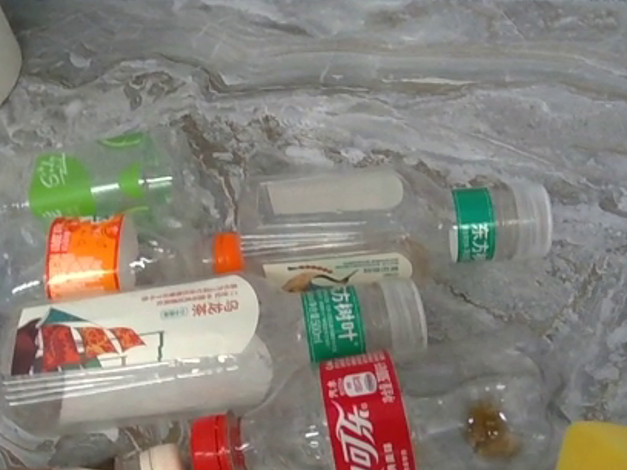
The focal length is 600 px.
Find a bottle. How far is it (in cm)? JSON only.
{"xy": [188, 350], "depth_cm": 27.2}
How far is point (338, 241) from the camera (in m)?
0.316
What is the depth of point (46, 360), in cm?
27.7
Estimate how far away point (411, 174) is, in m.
0.386
